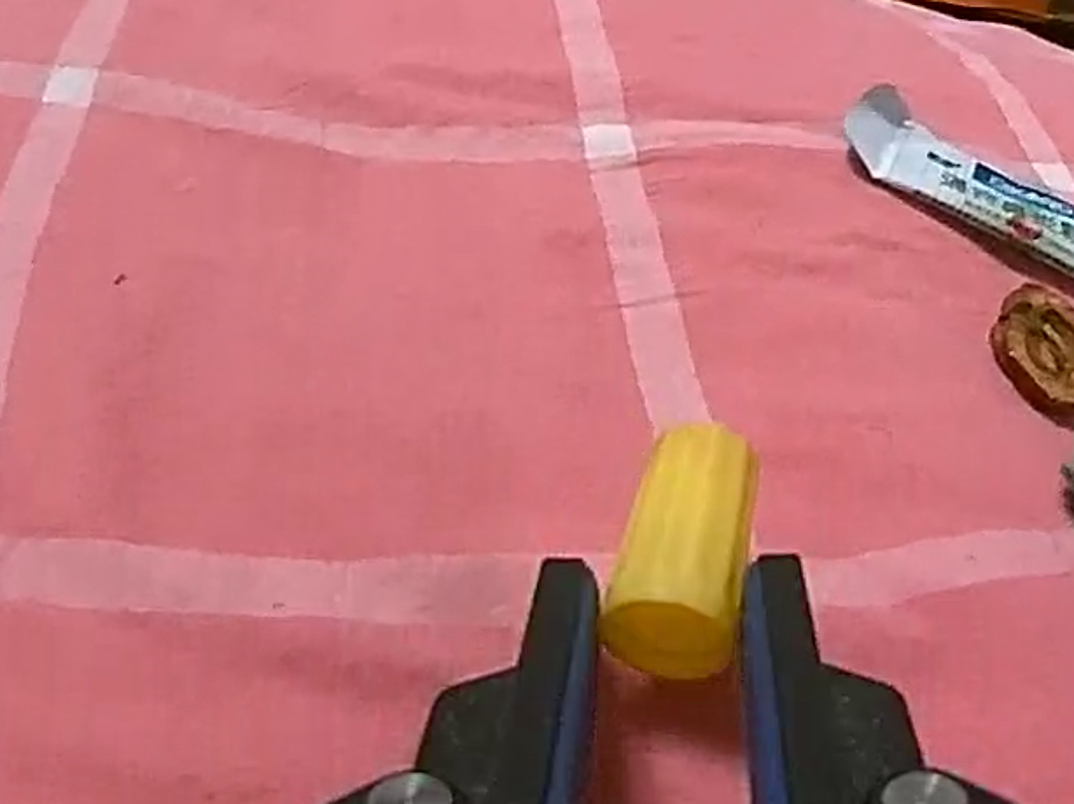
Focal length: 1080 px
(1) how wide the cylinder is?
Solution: Around 1.5 centimetres.
